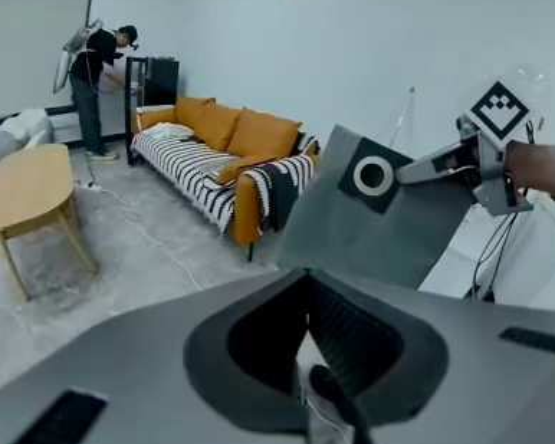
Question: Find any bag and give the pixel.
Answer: (406, 223)

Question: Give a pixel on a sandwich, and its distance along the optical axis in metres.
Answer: Not visible.

